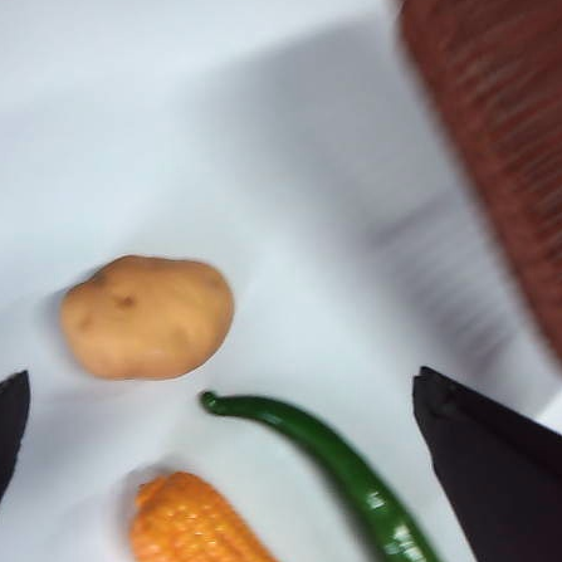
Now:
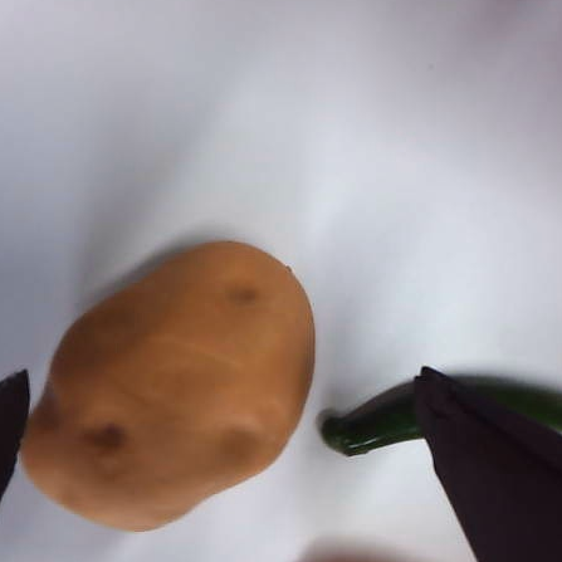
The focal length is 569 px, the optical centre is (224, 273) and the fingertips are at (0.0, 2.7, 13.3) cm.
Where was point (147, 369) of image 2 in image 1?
[160, 281]
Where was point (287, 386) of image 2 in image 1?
[214, 330]
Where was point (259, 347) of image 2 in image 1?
[212, 302]
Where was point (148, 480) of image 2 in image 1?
[133, 330]
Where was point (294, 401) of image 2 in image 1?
[212, 341]
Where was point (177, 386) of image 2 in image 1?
[170, 294]
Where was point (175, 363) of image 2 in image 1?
[173, 285]
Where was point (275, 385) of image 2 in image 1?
[210, 325]
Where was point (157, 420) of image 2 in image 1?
[154, 304]
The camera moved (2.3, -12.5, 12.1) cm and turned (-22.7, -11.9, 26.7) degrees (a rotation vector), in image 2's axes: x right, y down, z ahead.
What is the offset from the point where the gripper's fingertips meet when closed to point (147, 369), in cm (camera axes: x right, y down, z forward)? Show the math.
Match in image 1: (160, 281)
Lens distortion: small
Without the rotation = (160, 281) rotated by (22.7, 11.9, -26.7) degrees = (232, 55)
Shift in y = 55 - 369 = -314 px
Pixels from centre = 55 - 273 = -218 px
Depth = (focal length * move down - pixels from centre * move ahead) / shift = (569 * (-12.5) - (-218) * 12.1) / (-314) = (-7112.5 - (-2637.8)) / (-314) = -4474.7 / (-314) = 14.3 cm
Right of the camera = (x - centre x) * depth / focal length = (147 - 224) * 14.3 / 569 = -1.9 cm
Down from the camera = (y - centre y) * depth / focal length = (369 - 273) * 14.3 / 569 = 2.4 cm
Offset = (right, down, depth) - fingertips = (-1.9, 2.4, 14.3) - (0.0, 2.7, 13.3) = (-1.9, -0.3, 1.0) cm
Between the fingers? maybe
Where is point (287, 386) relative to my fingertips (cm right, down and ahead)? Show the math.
Match in image 1: (214, 330)
Lens distortion: small
Without the rotation = (214, 330) rotated by (22.7, 11.9, -26.7) degrees = (307, 75)
Shift in y = 75 - 386 = -311 px
Pixels from centre = 75 - 273 = -198 px
Depth = (focal length * move down - pixels from centre * move ahead) / shift = (569 * (-12.5) - (-198) * 12.1) / (-311) = (-7112.5 - (-2395.8)) / (-311) = -4716.7 / (-311) = 15.2 cm
Right of the camera = (x - centre x) * depth / focal length = (287 - 224) * 15.2 / 569 = 1.7 cm
Down from the camera = (y - centre y) * depth / focal length = (386 - 273) * 15.2 / 569 = 3.0 cm
Offset = (right, down, depth) - fingertips = (1.7, 3.0, 15.2) - (0.0, 2.7, 13.3) = (1.7, 0.3, 1.9) cm
Between the fingers? no
